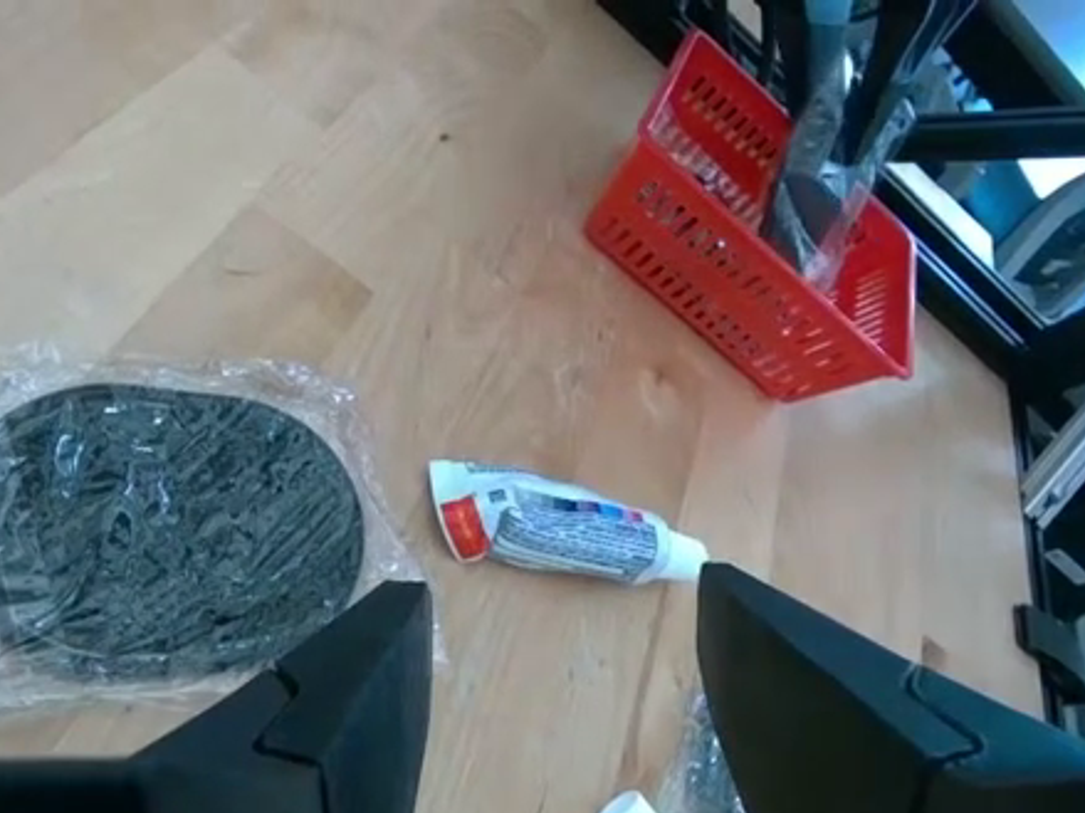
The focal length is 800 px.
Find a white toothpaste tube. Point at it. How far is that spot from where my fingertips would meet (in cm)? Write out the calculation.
Where the fingertips would meet: pixel (560, 592), depth ~ 11.0 cm
White toothpaste tube: pixel (525, 520), depth ~ 24.3 cm
Forward = object depth - fingertip depth = 24.3 - 11.0 = 13.3 cm
Right of the fingertips ~ 0.2 cm
Down from the fingertips ~ 0.1 cm
Straight-line distance = sqrt(forward**2 + right**2 + down**2) = sqrt(13.3**2 + 0.2**2 + 0.1**2) = 13.3 cm
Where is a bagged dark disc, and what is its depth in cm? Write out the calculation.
Location: (151, 517)
Edge pixels: (154, 389), (154, 678)
Size in the image = 678 - 389 = 289 px
Physical size ~ 7.3 cm
Distance = focal length * physical size / size in the image = 800 * 7.3 / 289 = 20.2 cm
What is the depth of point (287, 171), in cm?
27.2
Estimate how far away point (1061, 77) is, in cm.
72.3
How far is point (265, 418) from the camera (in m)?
0.22
